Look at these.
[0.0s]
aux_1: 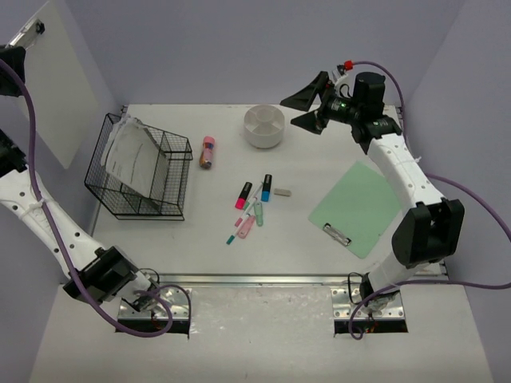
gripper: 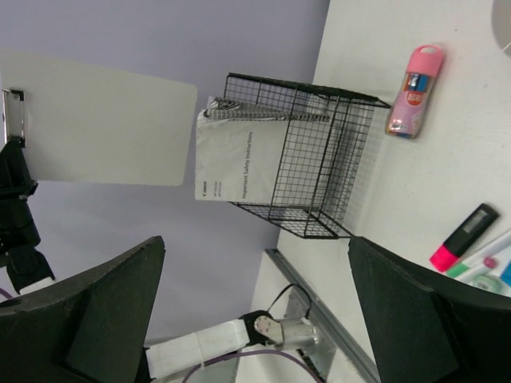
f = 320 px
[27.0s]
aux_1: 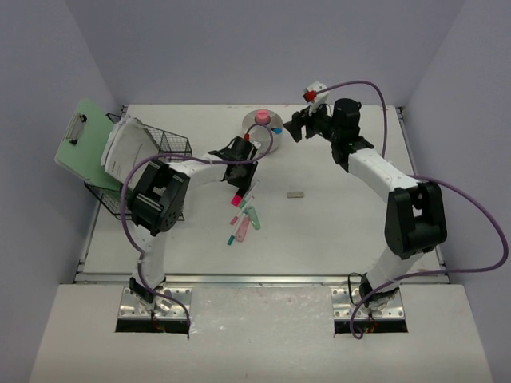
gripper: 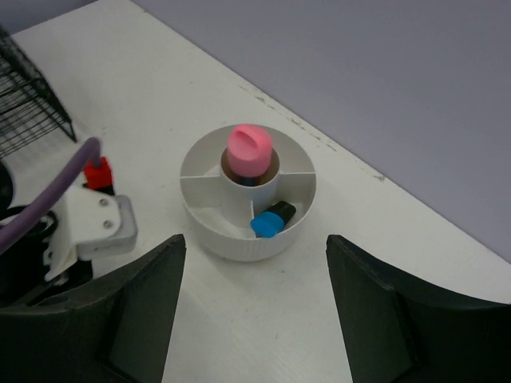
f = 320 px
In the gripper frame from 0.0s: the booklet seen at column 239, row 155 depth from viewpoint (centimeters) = 57.9
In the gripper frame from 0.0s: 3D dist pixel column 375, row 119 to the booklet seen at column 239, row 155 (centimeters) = 25.4
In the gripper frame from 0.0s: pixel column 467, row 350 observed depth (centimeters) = 6.5
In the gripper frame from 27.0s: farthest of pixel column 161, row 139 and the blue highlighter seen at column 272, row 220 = pixel column 161, row 139
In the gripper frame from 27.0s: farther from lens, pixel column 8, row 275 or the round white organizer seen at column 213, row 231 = round white organizer seen at column 213, row 231
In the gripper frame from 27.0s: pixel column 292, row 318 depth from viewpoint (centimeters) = 35.3
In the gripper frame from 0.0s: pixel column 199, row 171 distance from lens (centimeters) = 58.3
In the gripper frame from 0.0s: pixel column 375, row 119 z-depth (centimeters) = 56.3
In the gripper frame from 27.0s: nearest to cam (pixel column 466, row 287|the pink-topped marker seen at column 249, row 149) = pink-topped marker seen at column 249, row 149
